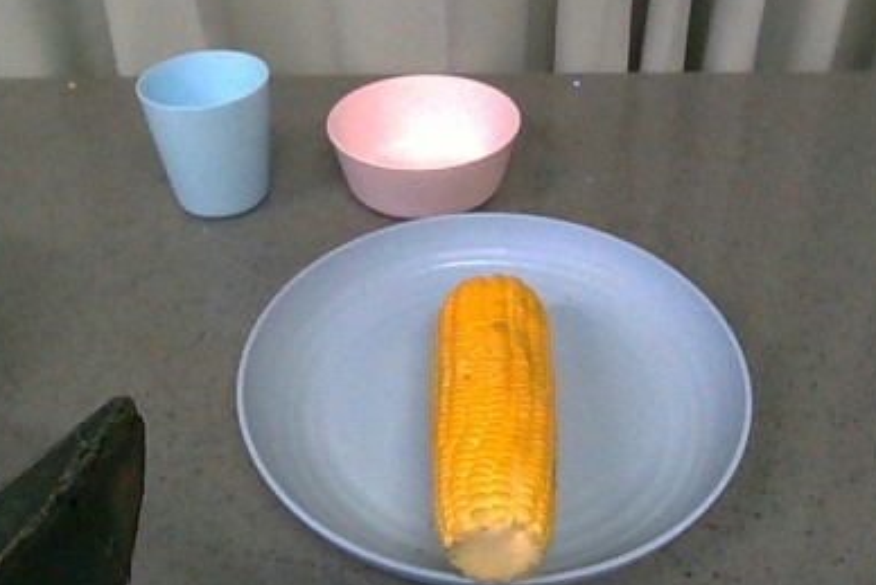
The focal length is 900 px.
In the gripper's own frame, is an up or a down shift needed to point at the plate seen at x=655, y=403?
Down.
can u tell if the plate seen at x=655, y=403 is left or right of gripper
Right.
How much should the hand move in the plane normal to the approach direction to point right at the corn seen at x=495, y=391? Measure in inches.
Right: 0.5 in, then down: 6.3 in.
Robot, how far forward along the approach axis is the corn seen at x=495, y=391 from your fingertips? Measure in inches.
7.4 in.
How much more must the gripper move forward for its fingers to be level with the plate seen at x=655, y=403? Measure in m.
0.235 m.
